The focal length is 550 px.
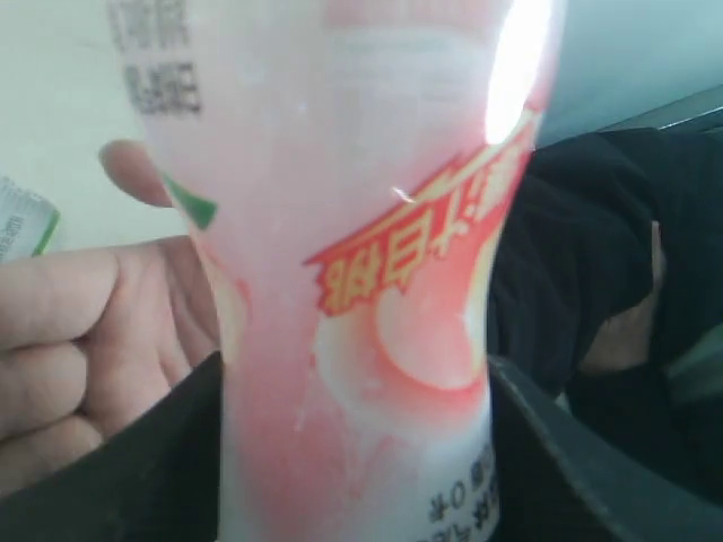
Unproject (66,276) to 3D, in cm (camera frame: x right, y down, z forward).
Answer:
(-7.2, 0.7, 13.8)

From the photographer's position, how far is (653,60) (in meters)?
0.777

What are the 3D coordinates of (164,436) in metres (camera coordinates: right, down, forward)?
(-0.027, 0.026, 0.077)

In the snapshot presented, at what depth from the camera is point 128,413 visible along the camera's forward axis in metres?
0.148

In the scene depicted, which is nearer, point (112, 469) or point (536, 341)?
point (112, 469)

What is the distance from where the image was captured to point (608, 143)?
46.7 centimetres

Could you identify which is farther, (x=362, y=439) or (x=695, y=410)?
(x=695, y=410)

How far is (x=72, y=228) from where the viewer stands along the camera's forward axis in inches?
9.65

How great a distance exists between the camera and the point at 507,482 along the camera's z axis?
87 mm

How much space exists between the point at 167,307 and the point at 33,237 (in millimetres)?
47

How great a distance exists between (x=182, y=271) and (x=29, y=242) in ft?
0.151

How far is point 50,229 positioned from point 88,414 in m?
0.064

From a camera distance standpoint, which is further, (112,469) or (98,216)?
(98,216)

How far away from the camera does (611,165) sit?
0.429m

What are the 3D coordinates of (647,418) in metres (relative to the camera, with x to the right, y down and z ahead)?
(0.249, 0.149, 0.486)

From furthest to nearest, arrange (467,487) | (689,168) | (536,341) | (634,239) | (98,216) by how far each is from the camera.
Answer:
1. (689,168)
2. (634,239)
3. (536,341)
4. (98,216)
5. (467,487)

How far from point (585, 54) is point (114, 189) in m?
0.649

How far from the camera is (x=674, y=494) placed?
6.6cm

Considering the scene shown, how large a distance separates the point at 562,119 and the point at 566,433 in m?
0.943

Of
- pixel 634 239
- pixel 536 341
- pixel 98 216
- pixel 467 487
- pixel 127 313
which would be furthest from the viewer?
pixel 634 239

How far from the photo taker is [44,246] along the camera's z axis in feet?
0.569

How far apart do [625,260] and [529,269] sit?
0.111 metres

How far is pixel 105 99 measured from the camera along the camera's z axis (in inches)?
10.65
